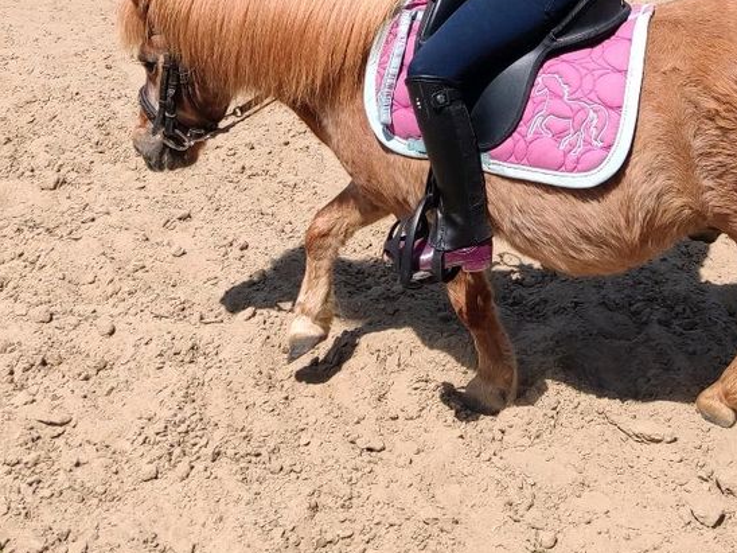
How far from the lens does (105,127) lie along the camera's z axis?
6.45 meters

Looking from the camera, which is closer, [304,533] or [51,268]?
[304,533]

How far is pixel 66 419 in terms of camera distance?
15.1ft

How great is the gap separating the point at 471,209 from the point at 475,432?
1025 millimetres

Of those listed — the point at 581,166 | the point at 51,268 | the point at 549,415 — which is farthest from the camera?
the point at 51,268

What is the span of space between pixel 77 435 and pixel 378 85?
196 cm

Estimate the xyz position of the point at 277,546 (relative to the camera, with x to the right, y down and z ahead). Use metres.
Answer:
(-0.34, 1.02, 3.96)

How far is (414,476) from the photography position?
13.8ft

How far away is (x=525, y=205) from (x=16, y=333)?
260 centimetres

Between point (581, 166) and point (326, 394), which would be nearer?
point (581, 166)

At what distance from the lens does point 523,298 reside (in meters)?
5.22

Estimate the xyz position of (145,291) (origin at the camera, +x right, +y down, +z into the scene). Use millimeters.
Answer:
(-1118, 74, 5348)

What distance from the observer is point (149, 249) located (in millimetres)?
5615

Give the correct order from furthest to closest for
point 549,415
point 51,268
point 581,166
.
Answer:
point 51,268, point 549,415, point 581,166

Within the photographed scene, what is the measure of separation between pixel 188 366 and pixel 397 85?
5.51 feet

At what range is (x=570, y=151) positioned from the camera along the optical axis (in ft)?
12.2

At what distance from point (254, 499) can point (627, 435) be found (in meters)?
1.54

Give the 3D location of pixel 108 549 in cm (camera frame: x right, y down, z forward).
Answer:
(-98, 103, 403)

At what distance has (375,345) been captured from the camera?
492cm

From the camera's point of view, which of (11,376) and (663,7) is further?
(11,376)

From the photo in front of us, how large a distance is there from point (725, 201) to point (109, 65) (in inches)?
182

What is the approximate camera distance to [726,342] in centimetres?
480

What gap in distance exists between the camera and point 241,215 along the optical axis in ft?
19.4
